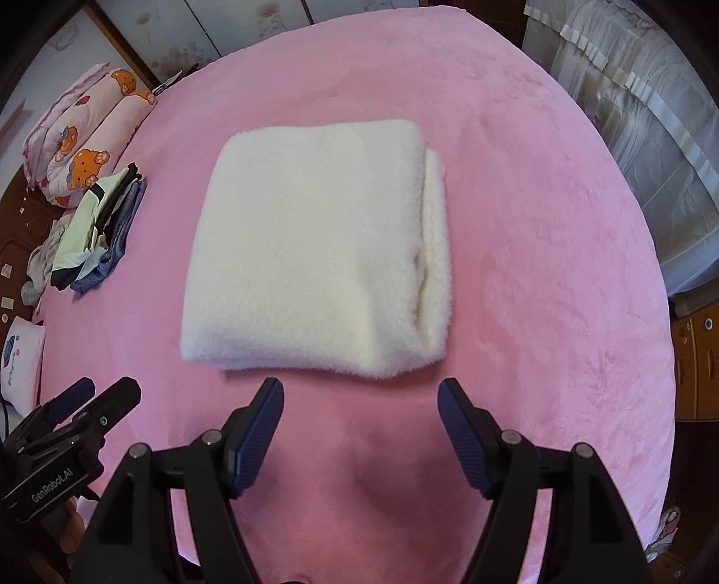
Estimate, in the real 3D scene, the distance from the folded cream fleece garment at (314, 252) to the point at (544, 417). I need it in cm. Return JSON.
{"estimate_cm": 26.2}
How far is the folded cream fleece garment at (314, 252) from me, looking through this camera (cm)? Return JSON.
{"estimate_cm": 22.9}
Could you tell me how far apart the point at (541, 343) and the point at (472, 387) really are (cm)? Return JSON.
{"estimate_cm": 8.2}
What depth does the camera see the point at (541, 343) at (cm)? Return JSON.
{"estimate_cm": 22.1}
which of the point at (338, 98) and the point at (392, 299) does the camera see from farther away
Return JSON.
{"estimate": "point at (338, 98)"}
